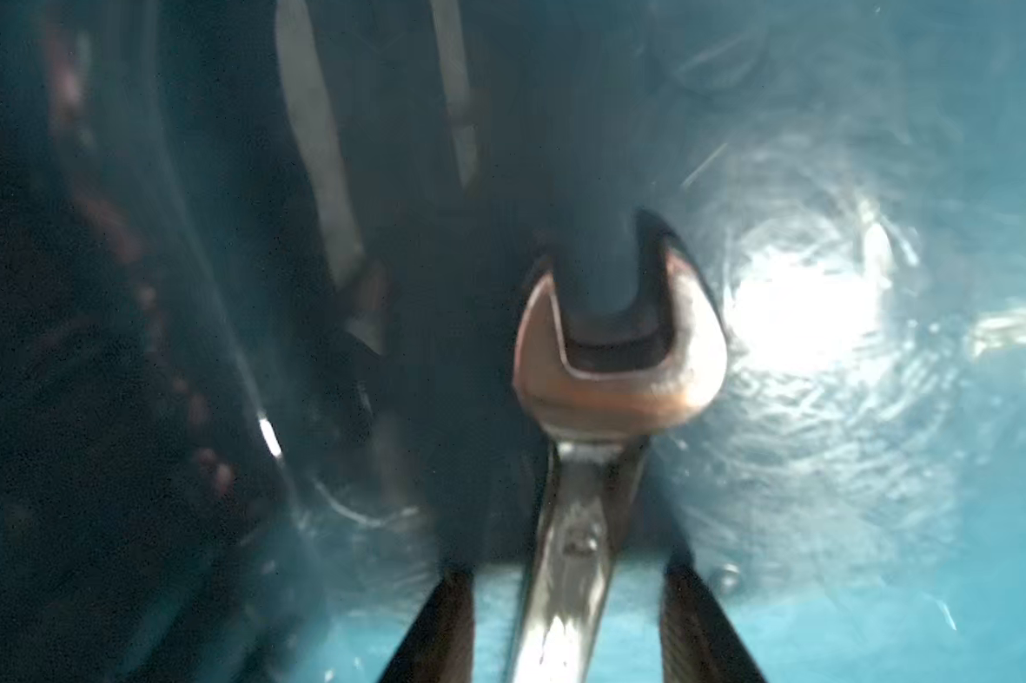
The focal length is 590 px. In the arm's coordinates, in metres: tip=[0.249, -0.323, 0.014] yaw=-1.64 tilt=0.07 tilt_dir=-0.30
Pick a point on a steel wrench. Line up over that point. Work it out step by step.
Steel wrench: at (600, 410)
Going straight down, the gripper lands at: (570, 600)
Offset right in the picture ≈ 0.003 m
Offset up in the picture ≈ 0.037 m
Picture right, in the arm's axes = (cos(yaw), sin(yaw)) = (cos(-1.64), sin(-1.64)) = (-0.069, -0.998)
Picture up, in the arm's axes = (-sin(yaw), cos(yaw)) = (0.998, -0.069)
Move = offset right · picture right + offset up · picture up = 0.003 · (-0.069, -0.998) + 0.037 · (0.998, -0.069) = (0.037, -0.006) m
Target = tip + move = (0.249, -0.323) + (0.037, -0.006) = (0.286, -0.329) m
Length of the move = √(0.037² + (-0.006)²) = 0.037 m
Lined up before the move (within 0.02 m)? 0.037 ≥ 0.02, so no
